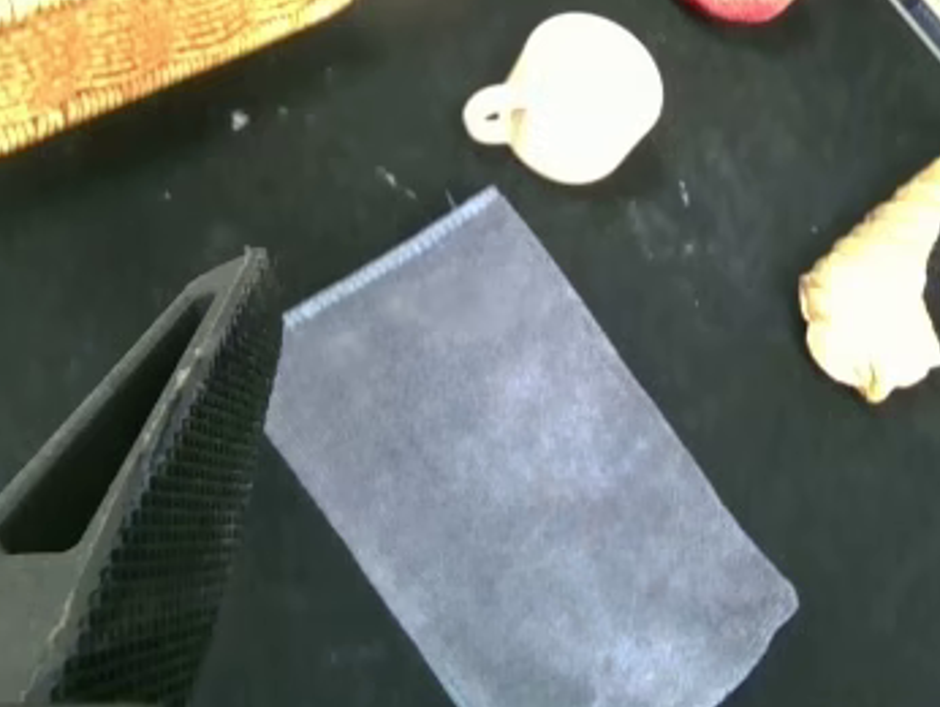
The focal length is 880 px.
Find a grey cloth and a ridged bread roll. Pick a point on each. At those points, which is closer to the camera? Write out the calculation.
Grey cloth: at (582, 588), depth ≈ 27.4 cm
Ridged bread roll: at (870, 330), depth ≈ 33.8 cm
Compare the depths: 27.4 < 33.8
Closer: grey cloth
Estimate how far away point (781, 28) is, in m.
0.42
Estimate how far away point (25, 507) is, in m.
0.08
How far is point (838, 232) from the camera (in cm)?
38.4
